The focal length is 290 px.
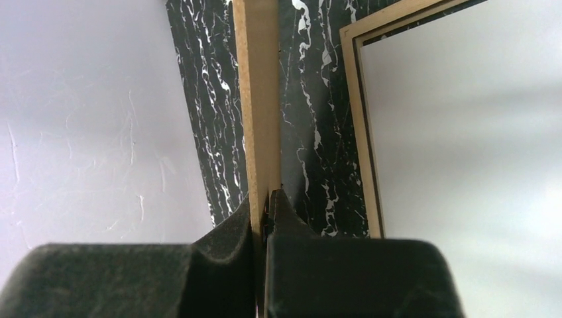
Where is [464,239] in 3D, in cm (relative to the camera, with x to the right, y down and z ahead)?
(18.8, 7.9, 29.1)

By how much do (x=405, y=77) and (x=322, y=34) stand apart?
12.7 centimetres

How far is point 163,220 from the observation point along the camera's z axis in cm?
66.6

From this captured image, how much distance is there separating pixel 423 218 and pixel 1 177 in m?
0.670

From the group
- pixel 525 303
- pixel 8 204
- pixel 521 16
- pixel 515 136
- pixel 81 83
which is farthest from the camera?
pixel 81 83

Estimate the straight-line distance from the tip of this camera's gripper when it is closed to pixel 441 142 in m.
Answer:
0.222

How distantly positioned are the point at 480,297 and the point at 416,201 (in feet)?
0.369

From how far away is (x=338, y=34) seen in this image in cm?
34.9

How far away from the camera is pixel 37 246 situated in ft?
1.708

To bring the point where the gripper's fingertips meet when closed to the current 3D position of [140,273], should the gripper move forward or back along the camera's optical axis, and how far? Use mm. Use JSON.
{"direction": "back", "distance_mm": 118}

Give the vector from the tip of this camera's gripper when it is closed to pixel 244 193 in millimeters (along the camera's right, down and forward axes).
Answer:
(-65, 46, 426)

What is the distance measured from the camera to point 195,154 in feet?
2.312

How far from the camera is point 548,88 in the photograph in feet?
0.733

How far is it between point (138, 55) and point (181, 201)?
1.147 feet

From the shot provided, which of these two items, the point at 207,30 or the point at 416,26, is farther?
the point at 207,30

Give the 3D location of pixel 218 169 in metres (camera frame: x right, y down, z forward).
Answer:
(-0.140, 0.016, 0.637)

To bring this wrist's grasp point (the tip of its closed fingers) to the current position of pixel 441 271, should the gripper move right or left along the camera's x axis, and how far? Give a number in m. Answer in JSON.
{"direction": "right", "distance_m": 0.026}

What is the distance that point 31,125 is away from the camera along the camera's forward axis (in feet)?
1.716

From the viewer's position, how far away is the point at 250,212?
103 mm

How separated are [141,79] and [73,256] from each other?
71.1cm

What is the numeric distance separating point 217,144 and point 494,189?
487mm

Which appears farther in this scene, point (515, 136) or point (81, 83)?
point (81, 83)

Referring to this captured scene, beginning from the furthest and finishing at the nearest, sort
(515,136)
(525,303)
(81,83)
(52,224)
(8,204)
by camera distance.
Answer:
(81,83)
(52,224)
(8,204)
(525,303)
(515,136)

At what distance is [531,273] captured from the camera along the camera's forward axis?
0.842ft

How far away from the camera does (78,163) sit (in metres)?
0.567

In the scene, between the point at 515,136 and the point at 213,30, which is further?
the point at 213,30

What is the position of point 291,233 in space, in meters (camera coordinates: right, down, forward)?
(0.003, 0.022, 0.086)
